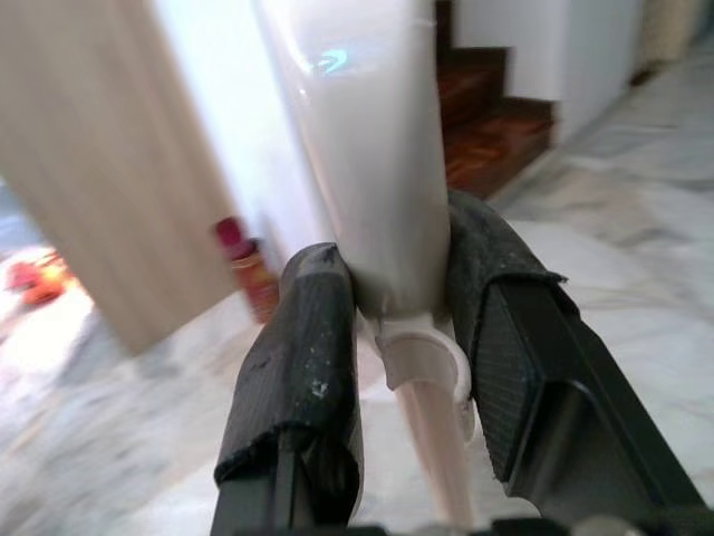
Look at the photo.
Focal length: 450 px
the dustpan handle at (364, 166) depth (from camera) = 68 mm
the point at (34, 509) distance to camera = 967 mm
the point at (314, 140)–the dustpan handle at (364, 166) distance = 9 mm
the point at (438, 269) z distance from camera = 79 mm
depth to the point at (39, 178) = 972 mm
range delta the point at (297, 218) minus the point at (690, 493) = 977 mm
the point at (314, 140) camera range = 70 mm
